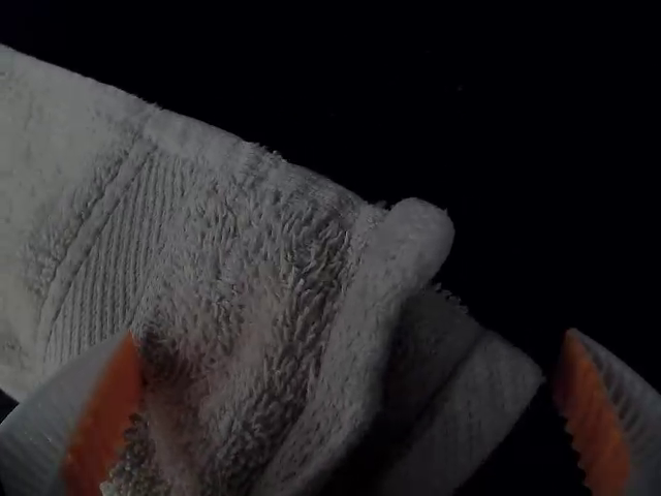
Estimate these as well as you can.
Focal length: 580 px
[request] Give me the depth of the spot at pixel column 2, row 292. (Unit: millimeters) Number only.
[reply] 140
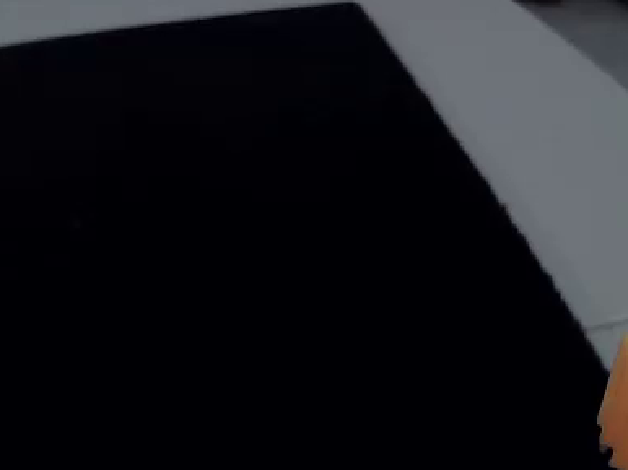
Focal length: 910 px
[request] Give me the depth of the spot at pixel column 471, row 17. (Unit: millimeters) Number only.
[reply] 908
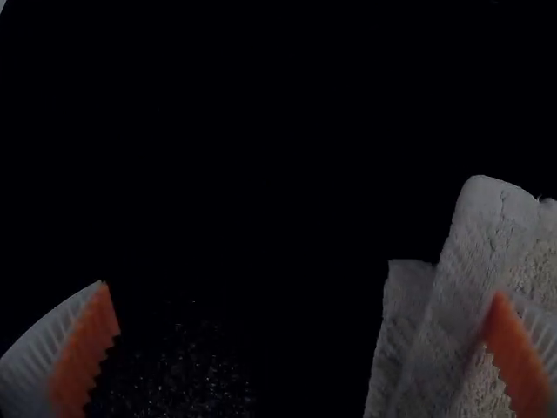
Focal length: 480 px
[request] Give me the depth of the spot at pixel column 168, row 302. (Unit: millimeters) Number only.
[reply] 183
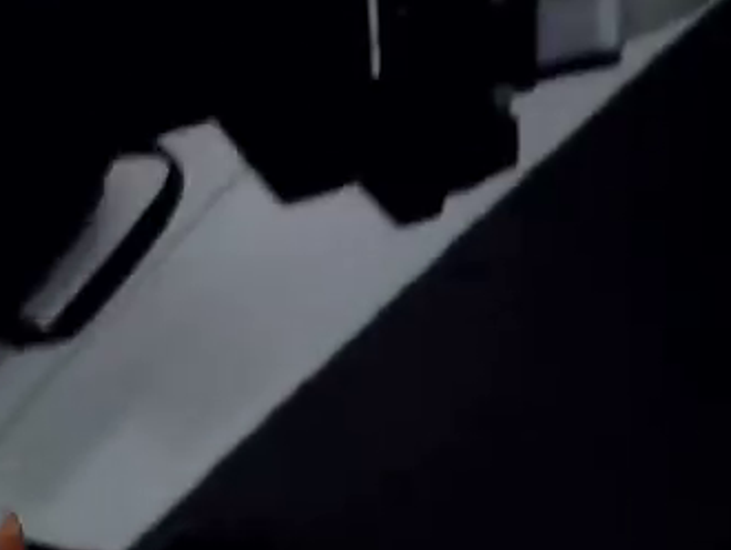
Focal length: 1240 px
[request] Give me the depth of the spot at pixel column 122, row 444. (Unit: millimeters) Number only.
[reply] 672
